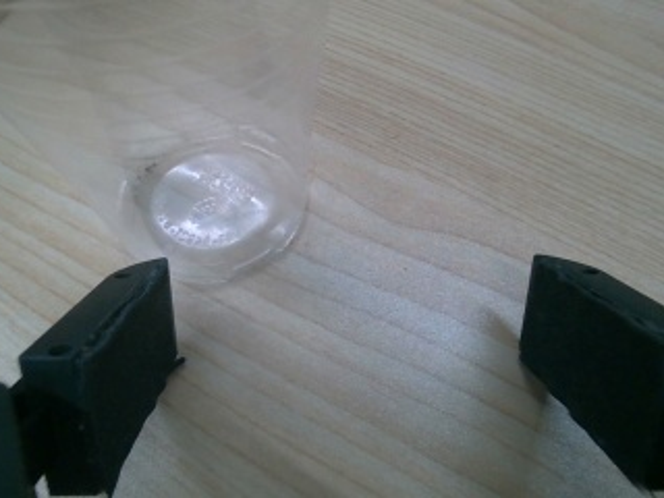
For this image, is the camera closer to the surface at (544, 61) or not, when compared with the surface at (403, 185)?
no
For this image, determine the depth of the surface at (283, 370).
100 millimetres
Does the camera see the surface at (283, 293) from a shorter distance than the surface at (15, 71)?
yes
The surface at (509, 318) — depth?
108 millimetres
